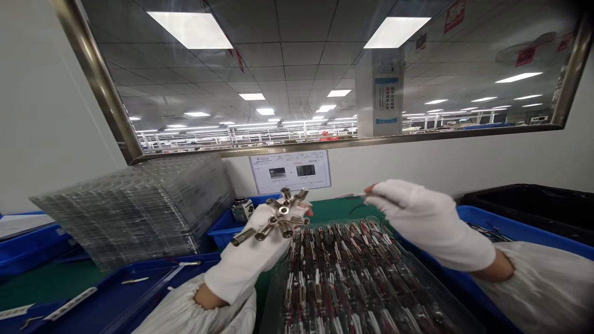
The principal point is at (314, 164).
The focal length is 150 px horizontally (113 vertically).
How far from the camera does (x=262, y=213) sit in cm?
15.7

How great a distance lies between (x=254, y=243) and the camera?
132 mm

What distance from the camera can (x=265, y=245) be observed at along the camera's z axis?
131 millimetres

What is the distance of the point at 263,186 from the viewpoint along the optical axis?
611 mm

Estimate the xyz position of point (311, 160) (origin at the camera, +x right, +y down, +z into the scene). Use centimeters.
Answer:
(-1.1, -2.3, 60.4)

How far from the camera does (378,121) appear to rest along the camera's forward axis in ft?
8.360

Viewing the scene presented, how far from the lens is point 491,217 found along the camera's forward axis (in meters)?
0.365

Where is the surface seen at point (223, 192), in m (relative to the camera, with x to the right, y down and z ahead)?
(-0.303, 0.124, 0.490)

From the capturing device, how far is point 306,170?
2.019ft

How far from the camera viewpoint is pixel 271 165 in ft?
1.937

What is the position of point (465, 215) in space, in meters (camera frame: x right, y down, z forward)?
(0.425, 0.191, 0.409)

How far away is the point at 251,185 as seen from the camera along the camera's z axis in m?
0.606
